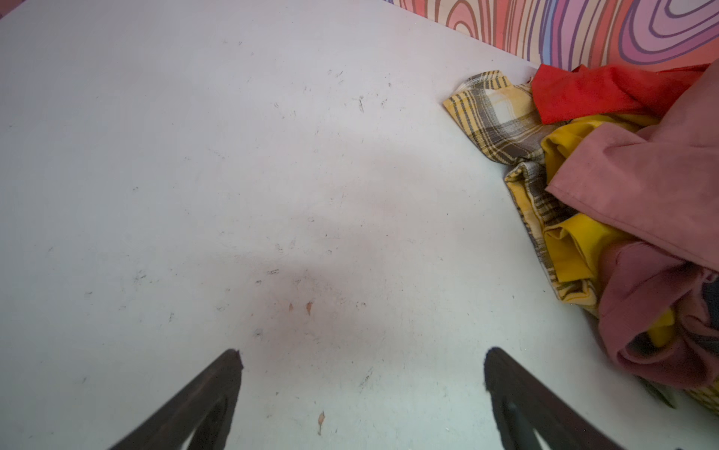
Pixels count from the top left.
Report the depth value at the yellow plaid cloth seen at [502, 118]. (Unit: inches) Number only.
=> 11.8
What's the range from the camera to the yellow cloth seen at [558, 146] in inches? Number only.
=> 10.1
